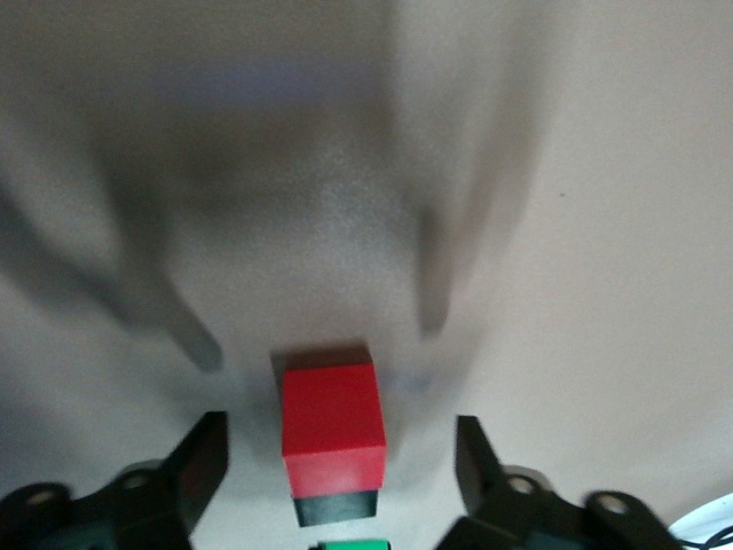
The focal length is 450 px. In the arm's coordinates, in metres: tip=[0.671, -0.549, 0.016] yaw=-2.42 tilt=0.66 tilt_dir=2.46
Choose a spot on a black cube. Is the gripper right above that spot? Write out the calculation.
Black cube: pixel (339, 504)
Going straight down, the gripper lands at: (342, 447)
Error right in the image ~ -0.003 m
Error up in the image ~ -0.013 m
Image right, in the arm's axes = (cos(yaw), sin(yaw)) = (cos(-2.42), sin(-2.42)) = (-0.751, -0.661)
Image up, in the arm's axes = (-sin(yaw), cos(yaw)) = (0.661, -0.751)
Move = error right * image right + error up * image up = -0.003 * (-0.751, -0.661) + (-0.013) * (0.661, -0.751) = (-0.006, 0.012) m
New position = tip + move = (0.671, -0.549) + (-0.006, 0.012) = (0.665, -0.537) m
Distance to move = sqrt((-0.006)**2 + 0.012**2) = 0.013 m
Lined up (within 0.02 m)? 0.013 < 0.02, so yes
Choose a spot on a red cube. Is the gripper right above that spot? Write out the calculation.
Red cube: pixel (330, 426)
Going straight down, the gripper lands at: (342, 447)
Error right in the image ~ -0.003 m
Error up in the image ~ 0.025 m
Image right, in the arm's axes = (cos(yaw), sin(yaw)) = (cos(-2.42), sin(-2.42)) = (-0.751, -0.661)
Image up, in the arm's axes = (-sin(yaw), cos(yaw)) = (0.661, -0.751)
Move = error right * image right + error up * image up = -0.003 * (-0.751, -0.661) + 0.025 * (0.661, -0.751) = (0.019, -0.017) m
New position = tip + move = (0.671, -0.549) + (0.019, -0.017) = (0.690, -0.566) m
Distance to move = sqrt(0.019**2 + (-0.017)**2) = 0.025 m
Lined up (within 0.02 m)? 0.025 >= 0.02, so no
